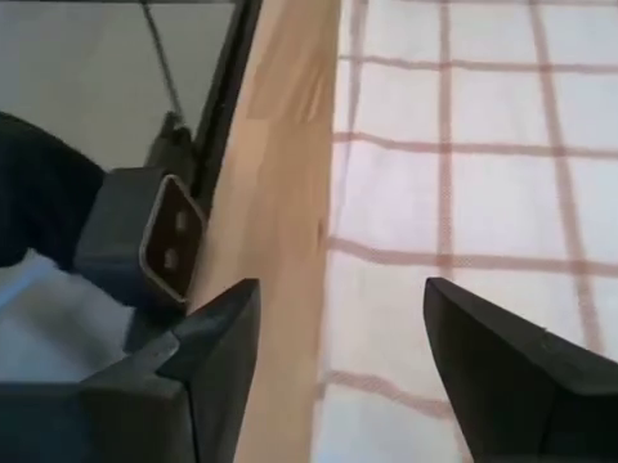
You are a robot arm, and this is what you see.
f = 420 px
Checking: how far is point (411,103) from point (231,90)? [m] Answer: approx 0.105 m
Estimate the camera's range to point (354,248). [m] Answer: 0.191 m.
Hey, which is nearer the camera, point (446,440) or point (332,224)? Answer: Point (446,440) is closer to the camera.
Is point (558,201) in front of point (231,90), as seen from the camera? Reply YES or NO. Answer: YES
Distance of point (411,103) from the lens? [m] Answer: 0.233 m or so.
Based on this photo, what's the distance between point (446,440) and point (354,248)? [m] Answer: I get 0.084 m.
